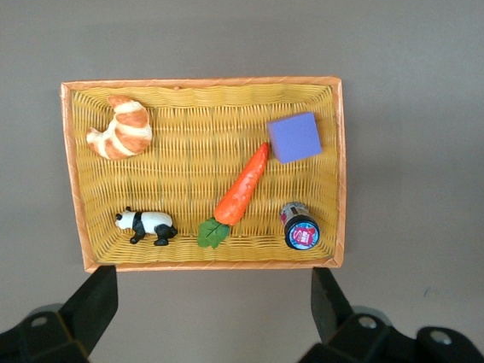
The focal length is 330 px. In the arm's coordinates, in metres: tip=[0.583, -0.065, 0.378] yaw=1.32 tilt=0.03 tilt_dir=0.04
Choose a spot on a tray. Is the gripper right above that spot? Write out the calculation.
Tray: pixel (76, 201)
Spot straight below the gripper: (226, 172)
Error right in the picture ≈ -0.218 m
Error up in the picture ≈ -0.029 m
Picture right, in the arm's axes = (cos(yaw), sin(yaw)) = (cos(1.32), sin(1.32)) = (0.248, 0.969)
Picture up, in the arm's axes = (-sin(yaw), cos(yaw)) = (-0.969, 0.248)
Move = error right × picture right + error up × picture up = -0.218 × (0.248, 0.969) + (-0.029) × (-0.969, 0.248) = (-0.026, -0.218) m
Goal = tip + move = (0.583, -0.065) + (-0.026, -0.218) = (0.557, -0.283) m
Length of the move = √((-0.026)² + (-0.218)²) = 0.220 m
Lined up (within 0.02 m)? 0.220 ≥ 0.02, so no
